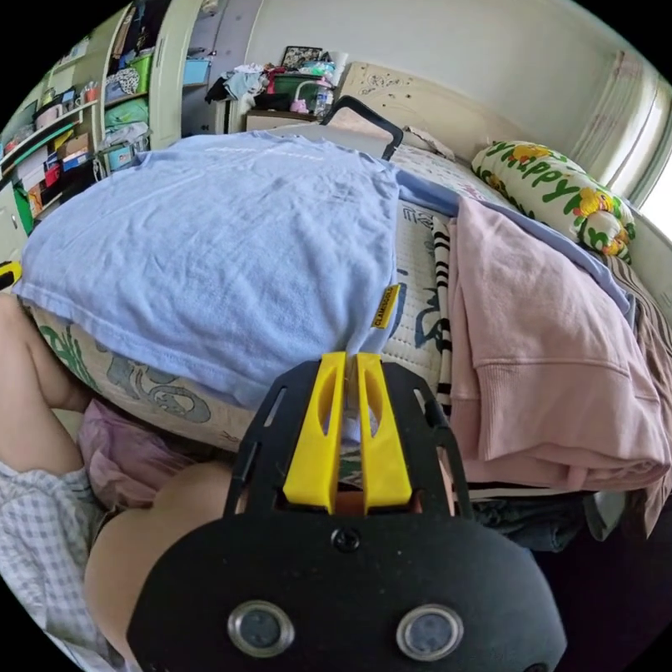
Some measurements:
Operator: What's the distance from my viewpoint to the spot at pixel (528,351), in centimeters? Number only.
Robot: 15.7
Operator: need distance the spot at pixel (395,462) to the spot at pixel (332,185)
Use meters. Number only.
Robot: 0.405
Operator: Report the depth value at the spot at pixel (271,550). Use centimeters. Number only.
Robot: 3.7
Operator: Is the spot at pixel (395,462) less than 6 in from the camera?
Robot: Yes
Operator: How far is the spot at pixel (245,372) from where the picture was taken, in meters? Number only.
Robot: 0.166
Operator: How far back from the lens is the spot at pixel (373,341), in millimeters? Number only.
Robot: 183
